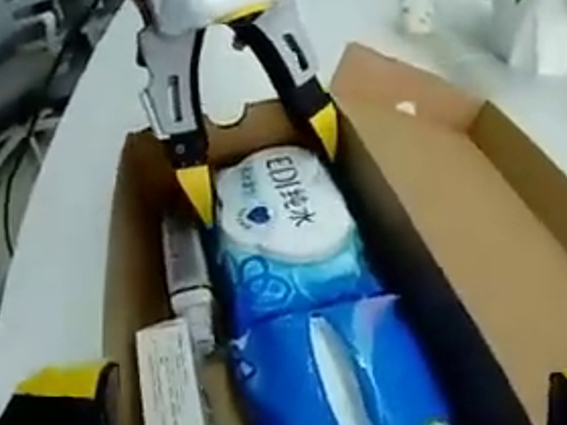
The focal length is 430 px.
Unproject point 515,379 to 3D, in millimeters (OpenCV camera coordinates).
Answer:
(86, 67, 138)

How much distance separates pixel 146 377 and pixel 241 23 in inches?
7.84

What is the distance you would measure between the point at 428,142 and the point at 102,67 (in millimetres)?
549

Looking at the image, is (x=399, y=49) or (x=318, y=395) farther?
(x=399, y=49)

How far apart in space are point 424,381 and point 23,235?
0.363 meters

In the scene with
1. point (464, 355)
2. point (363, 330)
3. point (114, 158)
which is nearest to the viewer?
point (464, 355)

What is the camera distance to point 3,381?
0.812ft

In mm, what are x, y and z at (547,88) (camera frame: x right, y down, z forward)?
(335, -155, 452)

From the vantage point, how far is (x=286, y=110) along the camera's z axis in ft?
0.934

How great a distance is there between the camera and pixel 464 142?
13.54 inches

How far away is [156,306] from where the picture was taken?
0.251 meters

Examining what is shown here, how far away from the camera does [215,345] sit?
249 mm

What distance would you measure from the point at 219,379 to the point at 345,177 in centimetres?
15.5

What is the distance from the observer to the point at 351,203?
0.916ft

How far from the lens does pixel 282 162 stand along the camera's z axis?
0.292m

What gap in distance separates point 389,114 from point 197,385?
0.236m

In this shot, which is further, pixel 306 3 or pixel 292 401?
pixel 306 3

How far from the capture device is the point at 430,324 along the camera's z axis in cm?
19.3

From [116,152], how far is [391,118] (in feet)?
0.958

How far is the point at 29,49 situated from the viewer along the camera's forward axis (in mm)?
1832

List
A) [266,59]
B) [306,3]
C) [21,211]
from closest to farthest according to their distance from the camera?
[266,59]
[306,3]
[21,211]

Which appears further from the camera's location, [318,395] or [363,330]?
[363,330]

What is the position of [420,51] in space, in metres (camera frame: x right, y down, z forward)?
(0.189, -0.225, 0.546)
